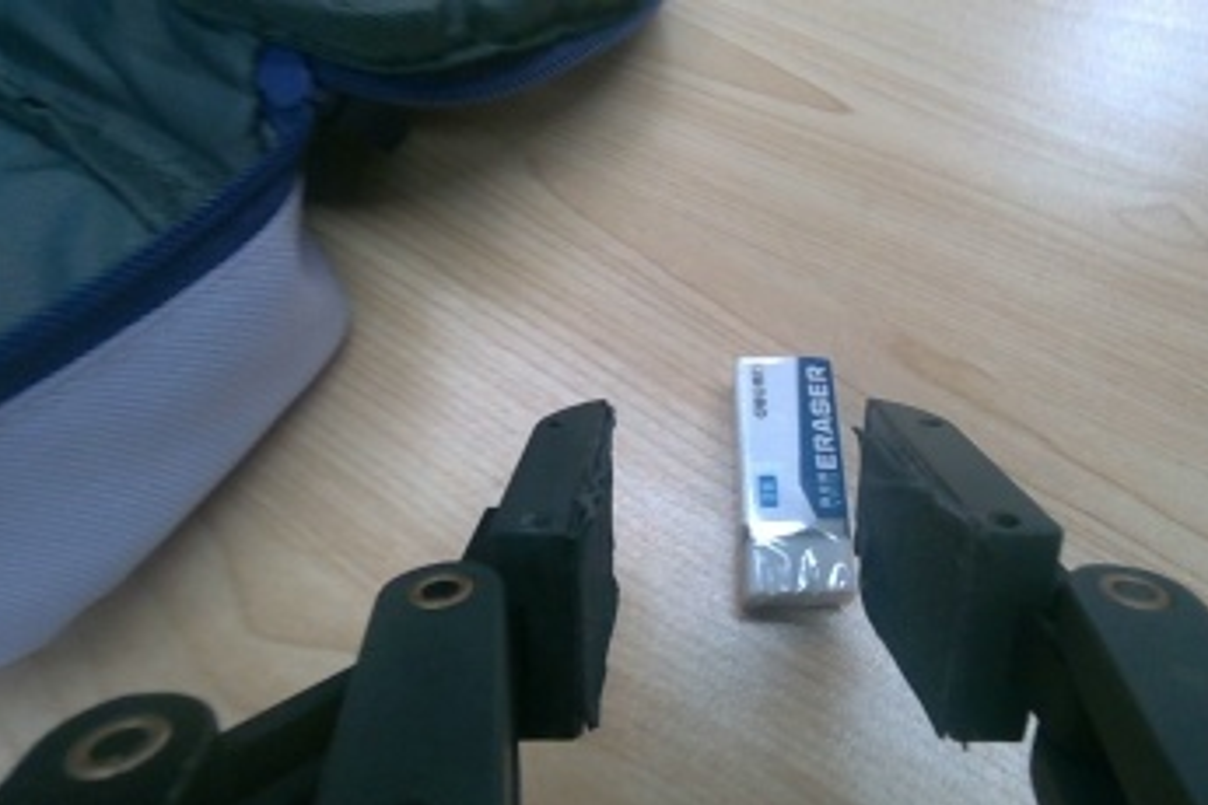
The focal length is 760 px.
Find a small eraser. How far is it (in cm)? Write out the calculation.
Location: (800, 565)
Endpoints: (794, 357), (798, 602)
Apparent size = √((798 - 794)² + (602 - 357)²) = 245 px
Physical size ≈ 4.3 cm
Distance = focal length · physical size / apparent size = 760 · 4.3 / 245 = 13.3 cm
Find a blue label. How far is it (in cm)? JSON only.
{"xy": [824, 484], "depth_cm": 12.7}
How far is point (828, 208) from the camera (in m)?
0.166
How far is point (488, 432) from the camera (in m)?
0.145
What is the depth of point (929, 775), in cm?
11.8
